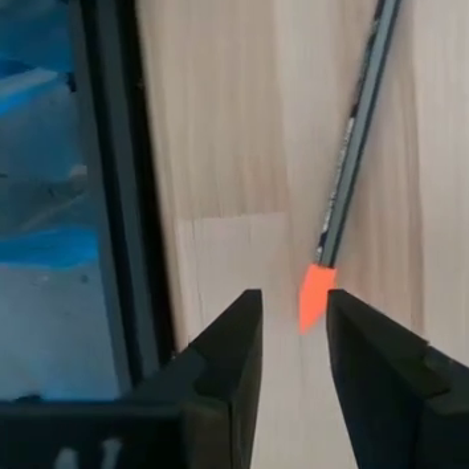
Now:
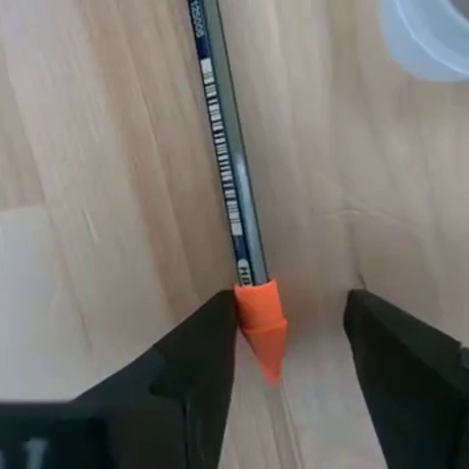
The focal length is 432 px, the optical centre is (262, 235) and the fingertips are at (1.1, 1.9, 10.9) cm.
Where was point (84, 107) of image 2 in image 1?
[330, 156]
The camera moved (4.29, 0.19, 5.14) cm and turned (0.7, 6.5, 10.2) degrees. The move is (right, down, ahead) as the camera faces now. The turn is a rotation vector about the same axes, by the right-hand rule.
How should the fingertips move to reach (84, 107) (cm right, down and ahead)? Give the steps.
Same point in image 1: (330, 156)
Lens distortion: small
Corrected for the turn = (330, 156) rotated by (-0.7, -6.5, -10.2) degrees = (266, 156)
Disparity in x = 266 - 84 = 182 px
Pixels from centre = 266 - 262 = 4 px
Depth = (focal length * move right - pixels from centre * move ahead) / disparity = (432 * 4.29 - 4 * 5.14) / 182 = (1853.28 - 20.56) / 182 = 1832.72 / 182 = 10.1 cm
Right of the camera = (x - centre x) * depth / focal length = (84 - 262) * 10.1 / 432 = -4.2 cm
Down from the camera = (y - centre y) * depth / focal length = (107 - 235) * 10.1 / 432 = -3.0 cm
From the fingertips = (right, down, depth) - fingertips = (-4.2, -3.0, 10.1) - (1.1, 1.9, 10.9) = (-5.3, -4.9, -0.8) cm
Between the fingers? no
